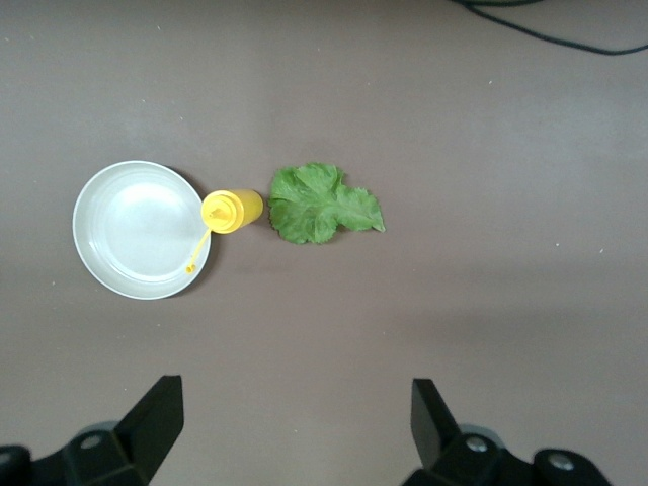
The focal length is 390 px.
The distance of the surface at (340,346) from the surface at (205,246) is about 25 centimetres.
From the look of it, the surface at (68,266) is 59 centimetres from the camera.
Looking through the camera, the surface at (169,153) is about 56 centimetres away.
The real-world distance between the surface at (228,334) and the surface at (363,408) is approximately 24 centimetres.
